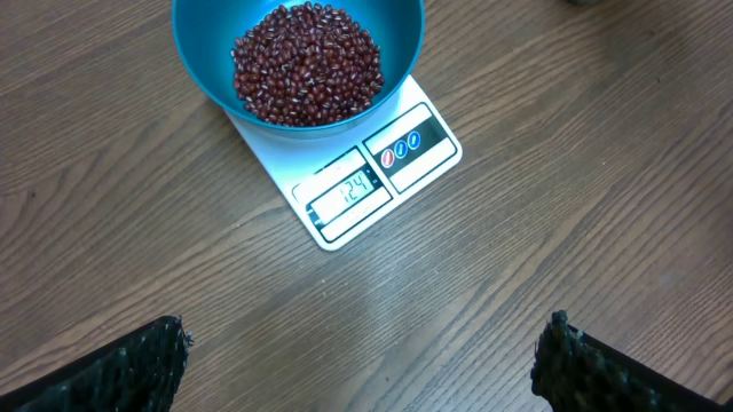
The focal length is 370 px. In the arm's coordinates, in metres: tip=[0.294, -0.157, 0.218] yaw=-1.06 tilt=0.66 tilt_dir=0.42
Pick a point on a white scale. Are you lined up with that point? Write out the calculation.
White scale: pixel (361, 182)
Where the gripper would land if it went straight down: (347, 300)
Gap right in the picture ≈ 0.009 m
Gap up in the picture ≈ 0.098 m
Picture right, in the arm's axes = (cos(yaw), sin(yaw)) = (cos(-1.06), sin(-1.06)) = (0.489, -0.872)
Picture up, in the arm's axes = (-sin(yaw), cos(yaw)) = (0.872, 0.489)
Move = gap right × picture right + gap up × picture up = 0.009 × (0.489, -0.872) + 0.098 × (0.872, 0.489) = (0.090, 0.040) m
New position = tip + move = (0.294, -0.157) + (0.090, 0.040) = (0.384, -0.117) m
Length of the move = √(0.090² + 0.040²) = 0.098 m
Lined up (within 0.02 m)? 0.098 ≥ 0.02, so no
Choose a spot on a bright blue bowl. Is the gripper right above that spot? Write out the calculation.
Bright blue bowl: pixel (297, 63)
Where the gripper would land if it went straight down: (347, 300)
Gap right in the picture ≈ -0.044 m
Gap up in the picture ≈ 0.182 m
Picture right, in the arm's axes = (cos(yaw), sin(yaw)) = (cos(-1.06), sin(-1.06)) = (0.489, -0.872)
Picture up, in the arm's axes = (-sin(yaw), cos(yaw)) = (0.872, 0.489)
Move = gap right × picture right + gap up × picture up = -0.044 × (0.489, -0.872) + 0.182 × (0.872, 0.489) = (0.137, 0.127) m
New position = tip + move = (0.294, -0.157) + (0.137, 0.127) = (0.431, -0.030) m
Length of the move = √(0.137² + 0.127²) = 0.187 m
Lined up (within 0.02 m)? 0.187 ≥ 0.02, so no
